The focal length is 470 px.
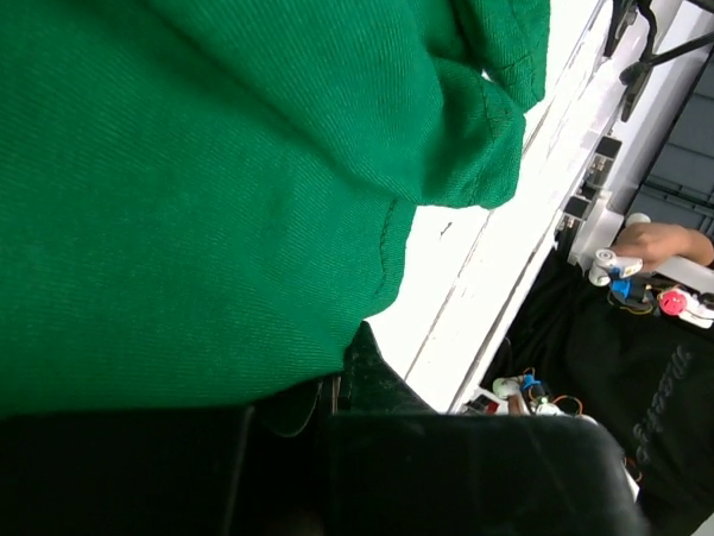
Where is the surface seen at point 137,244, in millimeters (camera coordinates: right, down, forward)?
(-30, -3, 63)

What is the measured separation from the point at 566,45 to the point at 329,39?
0.24 m

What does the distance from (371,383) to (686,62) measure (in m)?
2.47

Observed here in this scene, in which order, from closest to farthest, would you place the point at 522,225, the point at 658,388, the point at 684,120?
the point at 522,225
the point at 658,388
the point at 684,120

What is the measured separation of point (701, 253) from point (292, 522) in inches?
47.67

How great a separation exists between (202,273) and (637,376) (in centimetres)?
118.2

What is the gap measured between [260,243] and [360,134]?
26 millimetres

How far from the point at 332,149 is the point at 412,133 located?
2.8 cm

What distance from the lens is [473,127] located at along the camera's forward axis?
4.44 inches

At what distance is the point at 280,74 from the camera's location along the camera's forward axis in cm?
6.2

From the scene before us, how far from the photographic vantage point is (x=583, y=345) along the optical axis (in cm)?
103.2

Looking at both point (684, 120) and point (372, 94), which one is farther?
point (684, 120)

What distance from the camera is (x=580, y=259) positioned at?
1.00m

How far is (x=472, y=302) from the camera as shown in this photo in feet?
1.18

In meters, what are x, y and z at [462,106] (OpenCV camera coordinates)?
(0.025, -0.039, 0.112)

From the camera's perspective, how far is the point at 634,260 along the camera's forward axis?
3.079 ft

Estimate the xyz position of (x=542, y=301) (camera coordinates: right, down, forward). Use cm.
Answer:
(41.7, 7.5, 103.7)

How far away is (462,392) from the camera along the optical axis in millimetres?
752

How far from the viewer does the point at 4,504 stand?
1.18 inches

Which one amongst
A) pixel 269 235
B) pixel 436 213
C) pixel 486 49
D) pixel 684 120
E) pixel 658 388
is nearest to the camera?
pixel 269 235

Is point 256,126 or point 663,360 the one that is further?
point 663,360

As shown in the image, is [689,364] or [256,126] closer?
[256,126]

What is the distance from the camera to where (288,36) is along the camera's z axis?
0.193ft
